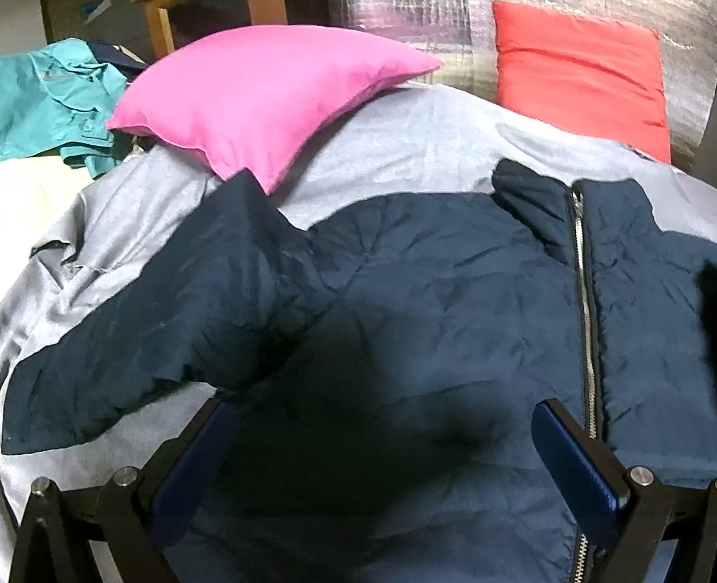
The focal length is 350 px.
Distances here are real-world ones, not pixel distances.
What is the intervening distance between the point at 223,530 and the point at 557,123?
0.723 metres

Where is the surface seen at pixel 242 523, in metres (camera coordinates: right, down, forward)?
(-0.064, 0.122, 0.149)

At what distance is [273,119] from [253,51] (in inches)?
5.28

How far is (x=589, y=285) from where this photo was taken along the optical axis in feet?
0.775

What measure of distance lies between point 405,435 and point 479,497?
54 mm

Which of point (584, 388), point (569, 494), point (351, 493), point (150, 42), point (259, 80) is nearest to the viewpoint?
point (569, 494)

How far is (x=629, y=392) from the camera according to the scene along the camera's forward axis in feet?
0.551

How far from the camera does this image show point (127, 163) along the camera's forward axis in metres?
0.428

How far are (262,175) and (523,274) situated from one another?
0.265 m

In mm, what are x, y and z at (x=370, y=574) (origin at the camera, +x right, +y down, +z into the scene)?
(3, 134, 126)

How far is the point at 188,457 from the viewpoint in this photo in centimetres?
7.6

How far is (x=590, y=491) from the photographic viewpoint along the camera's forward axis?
0.202 ft

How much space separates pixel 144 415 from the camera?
21.7 centimetres

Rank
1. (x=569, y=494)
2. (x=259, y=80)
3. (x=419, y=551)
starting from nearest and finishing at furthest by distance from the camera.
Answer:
(x=569, y=494), (x=419, y=551), (x=259, y=80)

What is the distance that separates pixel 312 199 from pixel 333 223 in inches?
2.92

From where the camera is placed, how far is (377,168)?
0.428 meters

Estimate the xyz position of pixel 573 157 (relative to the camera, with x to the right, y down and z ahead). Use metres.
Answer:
(0.306, -0.197, 0.407)

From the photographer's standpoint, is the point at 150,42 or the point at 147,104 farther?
the point at 150,42

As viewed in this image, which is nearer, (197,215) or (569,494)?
(569,494)

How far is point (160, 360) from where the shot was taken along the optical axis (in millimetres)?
159

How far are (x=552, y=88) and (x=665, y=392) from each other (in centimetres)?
60.5

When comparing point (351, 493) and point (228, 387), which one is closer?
point (351, 493)

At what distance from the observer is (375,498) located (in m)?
0.157
